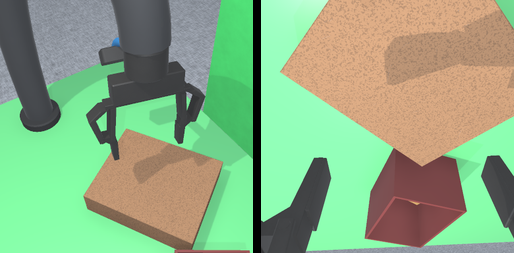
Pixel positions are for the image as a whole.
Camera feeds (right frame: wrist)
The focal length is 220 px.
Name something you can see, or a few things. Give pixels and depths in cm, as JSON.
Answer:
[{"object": "bin", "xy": [415, 188], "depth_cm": 29.3}, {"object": "box", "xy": [418, 70], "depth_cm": 19.5}]

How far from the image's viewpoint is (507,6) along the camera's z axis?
0.662ft

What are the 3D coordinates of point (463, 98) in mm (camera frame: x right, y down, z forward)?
(73, -27, 213)

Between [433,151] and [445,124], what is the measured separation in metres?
0.045

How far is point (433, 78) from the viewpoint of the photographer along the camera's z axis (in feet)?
0.656

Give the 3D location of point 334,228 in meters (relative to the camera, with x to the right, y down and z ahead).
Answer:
(-0.136, 0.261, 0.572)

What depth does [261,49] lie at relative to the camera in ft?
0.807

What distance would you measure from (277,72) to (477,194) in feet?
1.307

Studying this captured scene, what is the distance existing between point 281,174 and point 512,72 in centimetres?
39.8

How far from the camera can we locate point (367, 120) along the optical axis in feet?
0.786

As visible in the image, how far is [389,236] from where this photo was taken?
0.386 meters

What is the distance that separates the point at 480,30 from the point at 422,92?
7.1 cm

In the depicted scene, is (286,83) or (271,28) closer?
(271,28)

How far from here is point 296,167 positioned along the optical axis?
1.302 feet

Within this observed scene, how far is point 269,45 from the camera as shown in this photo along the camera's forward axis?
0.797 feet

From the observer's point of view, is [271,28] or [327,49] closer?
[327,49]

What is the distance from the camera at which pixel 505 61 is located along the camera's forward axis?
18.4 centimetres
